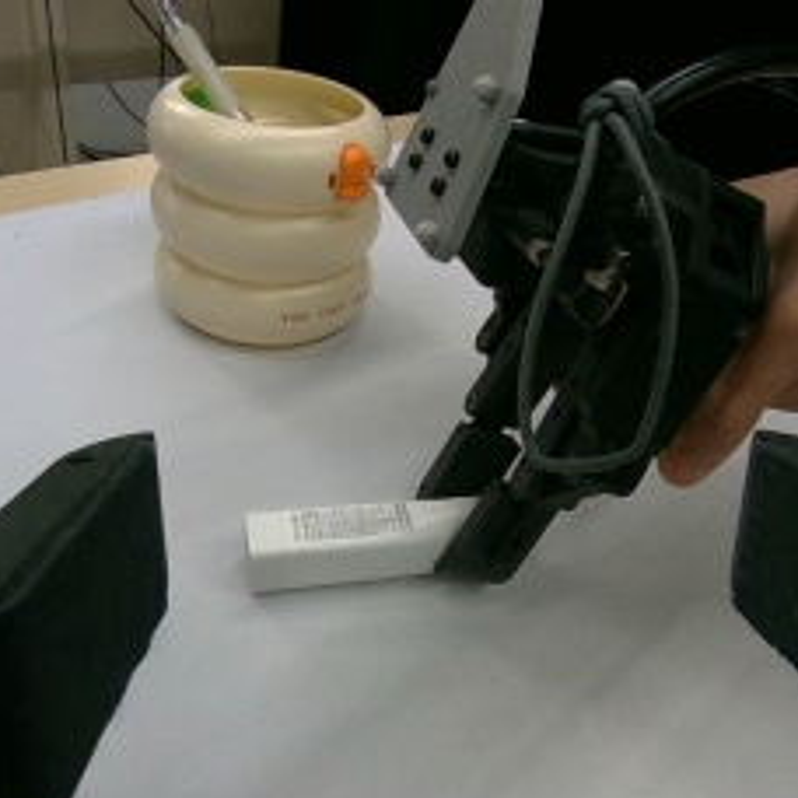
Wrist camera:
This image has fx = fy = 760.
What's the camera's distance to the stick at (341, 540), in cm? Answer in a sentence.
The camera is separated from the stick at (341, 540) by 24 cm.
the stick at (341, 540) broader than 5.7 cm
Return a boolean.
false
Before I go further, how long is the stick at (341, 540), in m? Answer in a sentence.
The real-world length of the stick at (341, 540) comes to approximately 0.07 m.
